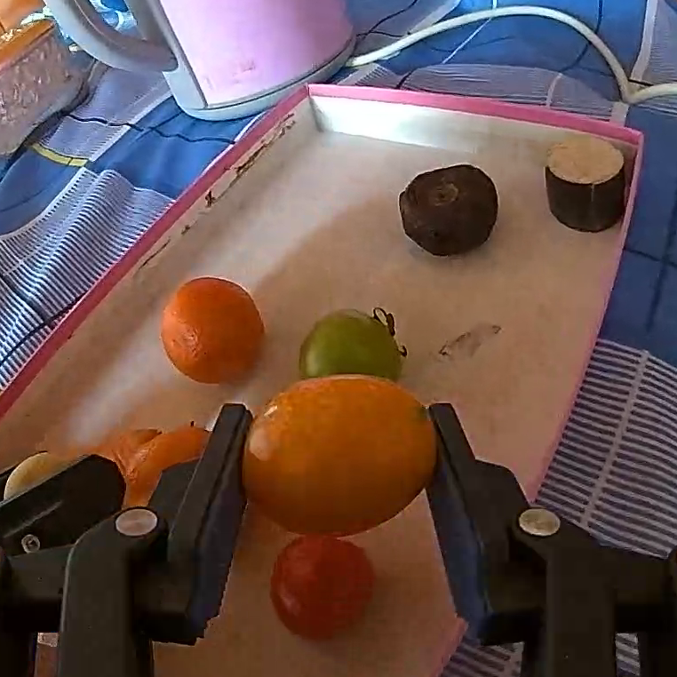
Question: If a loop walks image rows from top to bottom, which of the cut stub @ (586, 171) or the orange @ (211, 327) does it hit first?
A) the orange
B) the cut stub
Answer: B

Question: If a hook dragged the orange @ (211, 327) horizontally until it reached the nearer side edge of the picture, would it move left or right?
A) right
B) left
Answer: B

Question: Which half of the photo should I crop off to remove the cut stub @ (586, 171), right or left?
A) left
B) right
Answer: B

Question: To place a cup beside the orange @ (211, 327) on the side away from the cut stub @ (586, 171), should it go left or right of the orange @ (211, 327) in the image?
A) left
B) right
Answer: A

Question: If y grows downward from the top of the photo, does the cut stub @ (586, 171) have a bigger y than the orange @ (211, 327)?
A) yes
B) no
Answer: B

